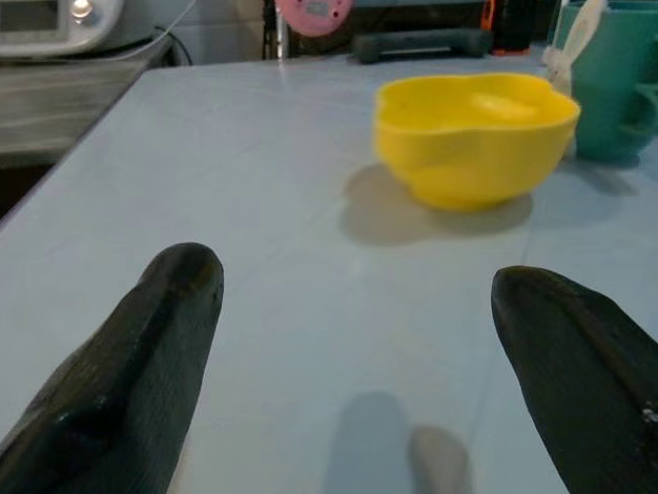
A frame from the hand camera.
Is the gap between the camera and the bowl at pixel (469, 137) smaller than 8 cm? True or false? False
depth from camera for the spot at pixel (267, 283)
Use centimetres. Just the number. 18.9
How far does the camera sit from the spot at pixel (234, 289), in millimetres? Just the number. 186
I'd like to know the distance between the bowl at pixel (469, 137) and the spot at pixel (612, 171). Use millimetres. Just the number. 141
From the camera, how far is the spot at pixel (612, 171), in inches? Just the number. 10.7
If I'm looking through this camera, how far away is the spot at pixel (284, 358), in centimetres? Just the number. 15.3
